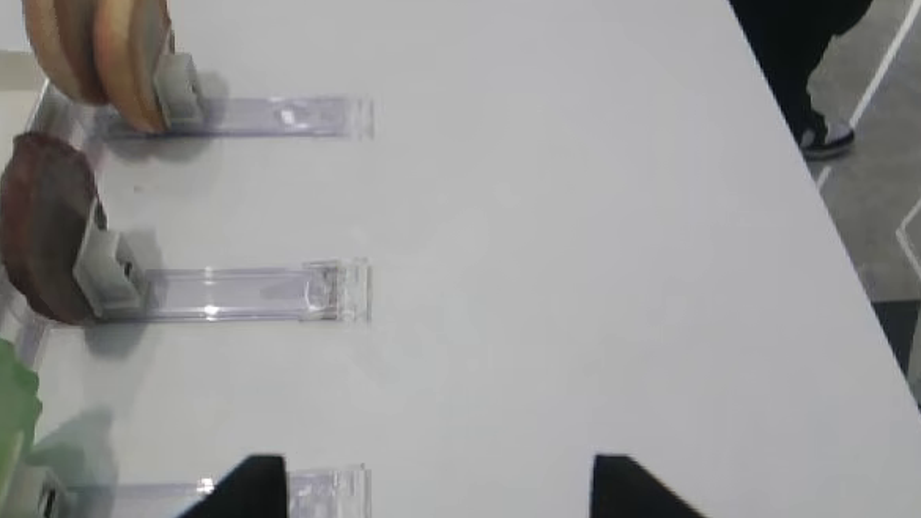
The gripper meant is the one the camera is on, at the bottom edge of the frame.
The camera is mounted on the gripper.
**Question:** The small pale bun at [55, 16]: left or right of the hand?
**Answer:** The side of the gripper that the small pale bun at [55, 16] is on is the left.

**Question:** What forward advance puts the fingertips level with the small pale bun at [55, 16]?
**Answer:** Looking down the gripper's axis, the fingertips are behind the small pale bun at [55, 16] by 331 millimeters.

